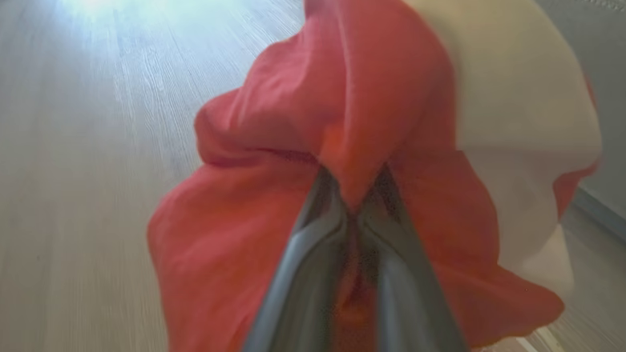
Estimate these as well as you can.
Taking depth into account, the surface at column 63, row 174 and the surface at column 340, row 213 are 103 centimetres apart.
Looking through the camera, the surface at column 229, row 202 is about 11 centimetres away.
The camera sees the surface at column 340, row 213 at a depth of 8 centimetres.
